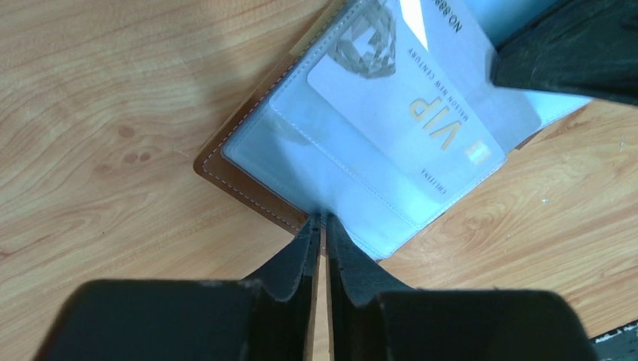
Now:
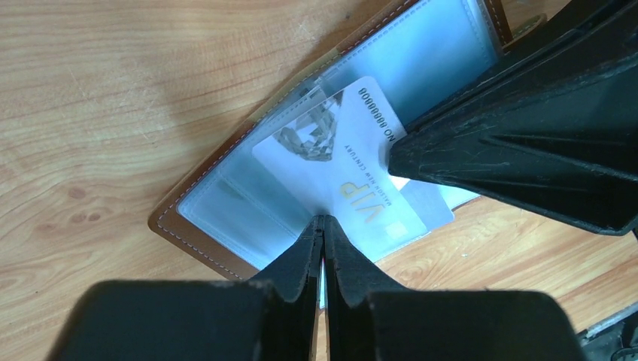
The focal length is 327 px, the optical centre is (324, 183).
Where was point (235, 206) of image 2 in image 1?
[282, 140]
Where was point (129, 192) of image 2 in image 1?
[176, 130]
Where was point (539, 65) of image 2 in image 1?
moved
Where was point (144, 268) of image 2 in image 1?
[197, 211]
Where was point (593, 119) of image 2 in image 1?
out of view
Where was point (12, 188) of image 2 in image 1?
[68, 127]
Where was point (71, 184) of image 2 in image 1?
[120, 122]
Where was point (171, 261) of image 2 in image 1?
[221, 204]
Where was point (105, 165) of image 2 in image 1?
[150, 100]
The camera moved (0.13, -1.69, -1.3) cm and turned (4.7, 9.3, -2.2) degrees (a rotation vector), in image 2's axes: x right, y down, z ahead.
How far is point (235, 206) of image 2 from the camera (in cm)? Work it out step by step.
In image 1: (282, 140)
Lens distortion: small
Without the rotation = (282, 140) rotated by (-4.7, -9.3, 2.2) degrees = (228, 163)
Parallax in y = 163 − 206 = -43 px
Pixels from centre = 163 − 183 = -20 px
Depth = (focal length × move down − pixels from centre × move ahead) / parallax = (327 × (-1.69) − (-20) × (-1.3)) / (-43) = (-552.63 − 26) / (-43) = -578.63 / (-43) = 13.5 cm
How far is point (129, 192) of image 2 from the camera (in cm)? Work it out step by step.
In image 1: (176, 130)
Lens distortion: small
Without the rotation = (176, 130) rotated by (-4.7, -9.3, 2.2) degrees = (110, 146)
Parallax in y = 146 − 192 = -46 px
Pixels from centre = 146 − 183 = -37 px
Depth = (focal length × move down − pixels from centre × move ahead) / parallax = (327 × (-1.69) − (-37) × (-1.3)) / (-46) = (-552.63 − 48.1) / (-46) = -600.73 / (-46) = 13.1 cm
